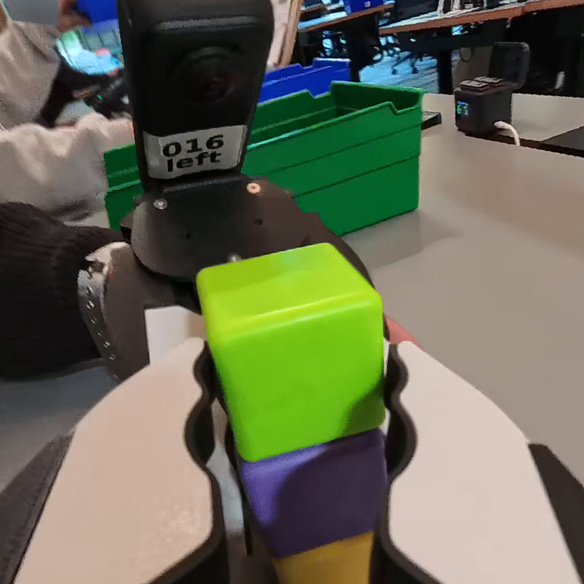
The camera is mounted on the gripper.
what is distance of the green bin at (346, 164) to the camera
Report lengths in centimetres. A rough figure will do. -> 45 centimetres
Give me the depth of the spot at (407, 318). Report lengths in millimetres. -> 336 millimetres
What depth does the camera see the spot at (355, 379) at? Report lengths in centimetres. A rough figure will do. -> 12 centimetres
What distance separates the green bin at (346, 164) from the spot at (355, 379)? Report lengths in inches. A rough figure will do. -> 14 inches
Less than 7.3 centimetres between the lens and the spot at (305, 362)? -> nope
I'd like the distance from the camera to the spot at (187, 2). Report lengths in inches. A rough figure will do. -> 6 inches
